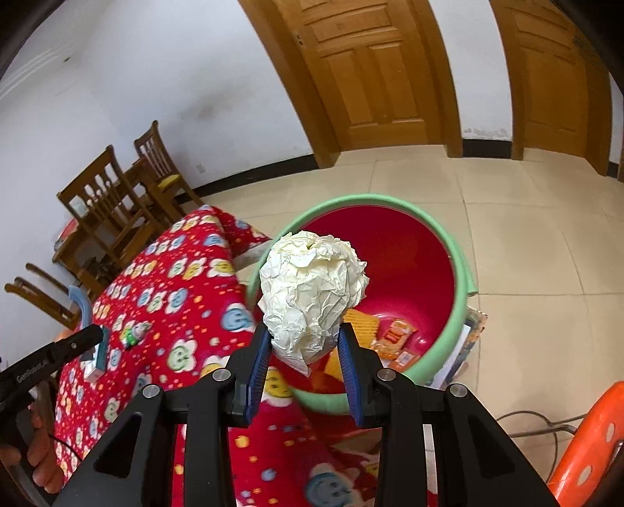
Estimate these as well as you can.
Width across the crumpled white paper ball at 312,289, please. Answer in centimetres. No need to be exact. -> 4 cm.
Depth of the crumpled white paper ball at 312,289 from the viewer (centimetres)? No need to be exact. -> 10 cm.
